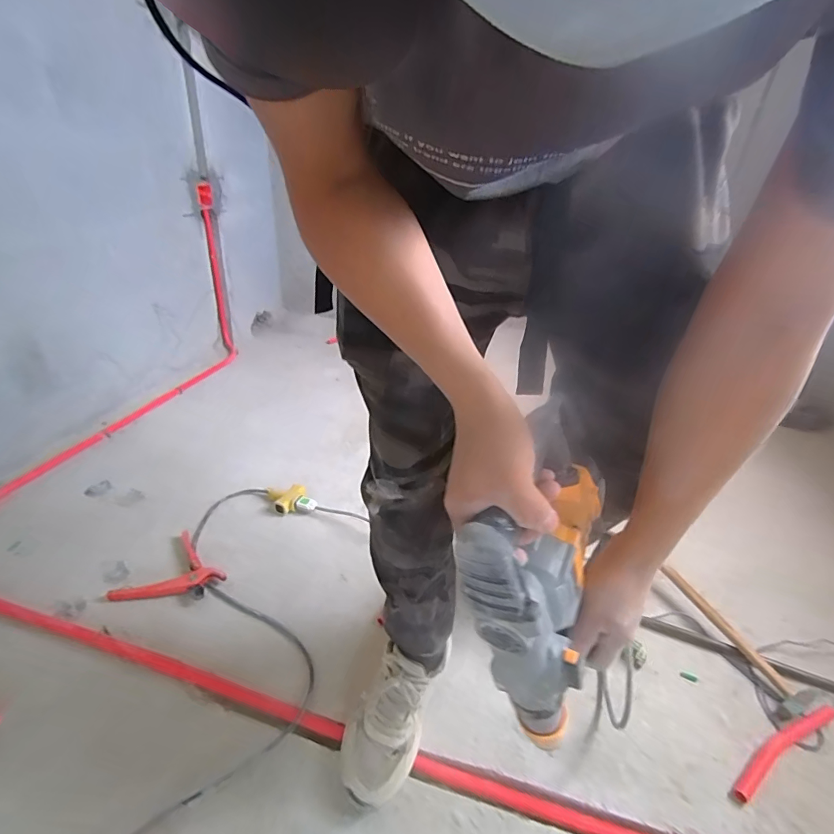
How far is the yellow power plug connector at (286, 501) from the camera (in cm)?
112.3
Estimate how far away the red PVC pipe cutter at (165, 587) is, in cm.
91.0
